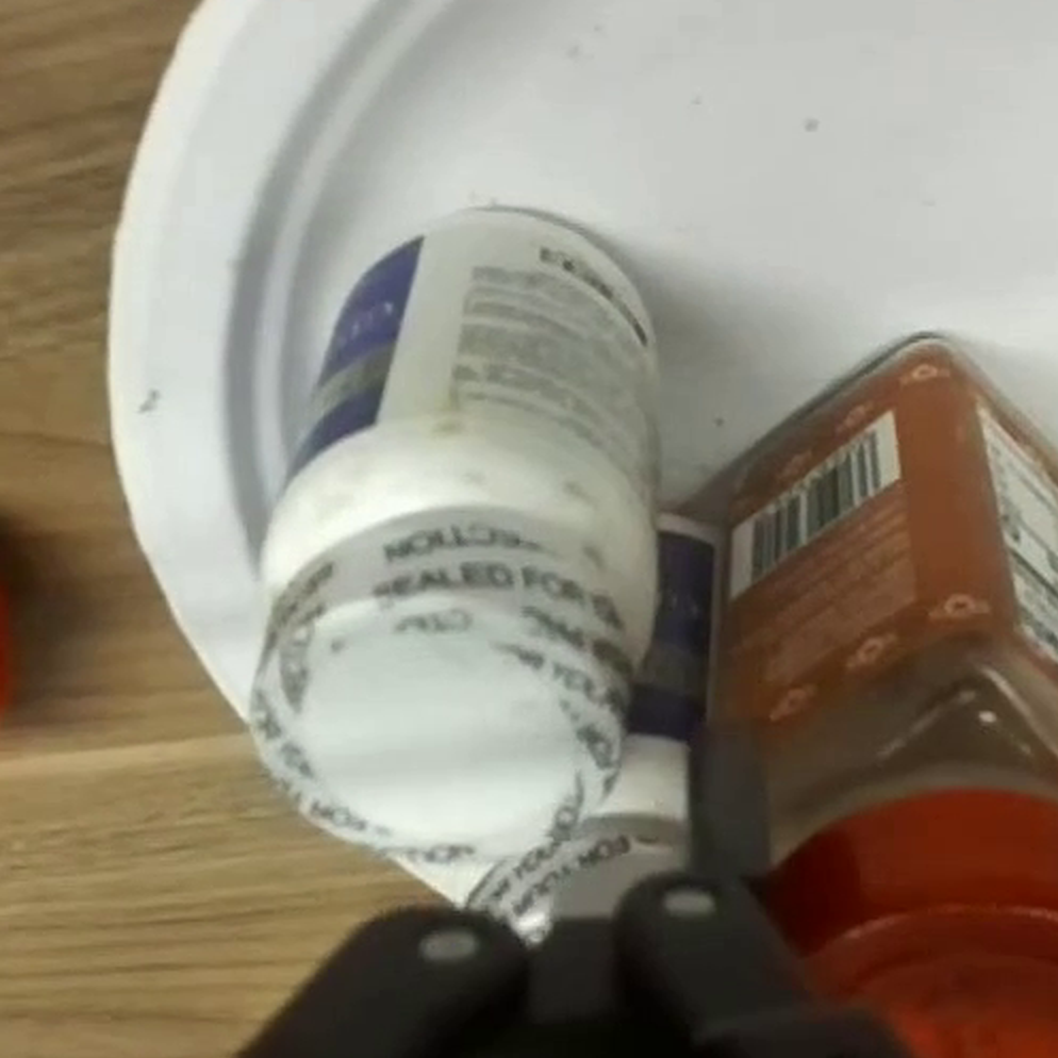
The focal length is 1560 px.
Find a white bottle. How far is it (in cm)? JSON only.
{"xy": [458, 537], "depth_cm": 16.0}
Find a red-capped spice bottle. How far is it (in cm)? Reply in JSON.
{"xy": [920, 633], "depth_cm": 17.5}
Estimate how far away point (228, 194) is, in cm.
19.8
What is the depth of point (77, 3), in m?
0.205
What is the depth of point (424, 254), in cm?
20.4
